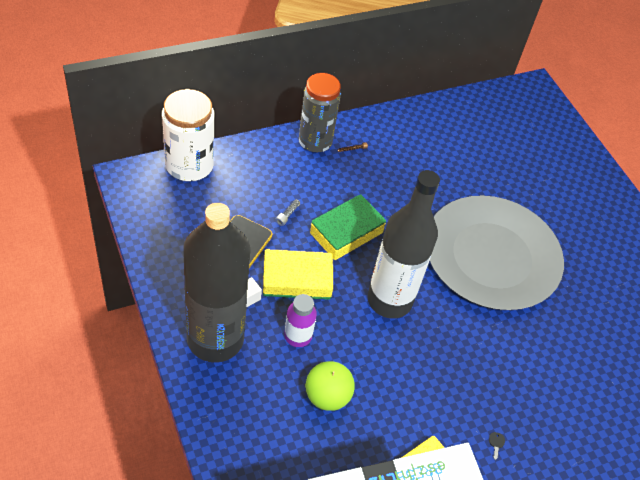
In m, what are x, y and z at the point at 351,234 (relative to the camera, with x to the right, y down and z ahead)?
(0.052, -0.009, 1.405)

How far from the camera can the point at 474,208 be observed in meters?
1.50

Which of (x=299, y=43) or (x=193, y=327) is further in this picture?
(x=299, y=43)

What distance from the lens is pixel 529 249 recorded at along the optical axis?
4.807 ft

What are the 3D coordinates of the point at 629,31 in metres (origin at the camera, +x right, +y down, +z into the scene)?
(1.054, -0.710, 2.879)

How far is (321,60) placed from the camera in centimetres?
162.2

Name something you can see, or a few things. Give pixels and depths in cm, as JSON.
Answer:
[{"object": "bottle", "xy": [405, 251], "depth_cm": 121.2}, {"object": "jar", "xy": [188, 135], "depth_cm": 138.1}]

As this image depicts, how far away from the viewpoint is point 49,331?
1971 mm

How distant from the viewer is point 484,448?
1240 mm

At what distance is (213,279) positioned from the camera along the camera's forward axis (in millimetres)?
1095

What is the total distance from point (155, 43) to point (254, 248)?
4.592 feet

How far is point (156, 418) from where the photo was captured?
1872 millimetres

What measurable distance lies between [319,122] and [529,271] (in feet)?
1.46

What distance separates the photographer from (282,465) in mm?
1192

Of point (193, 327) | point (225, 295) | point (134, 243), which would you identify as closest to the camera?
point (225, 295)

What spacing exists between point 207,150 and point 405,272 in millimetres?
417

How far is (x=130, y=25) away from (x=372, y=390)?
1.75 meters

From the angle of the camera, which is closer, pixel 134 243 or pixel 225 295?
pixel 225 295
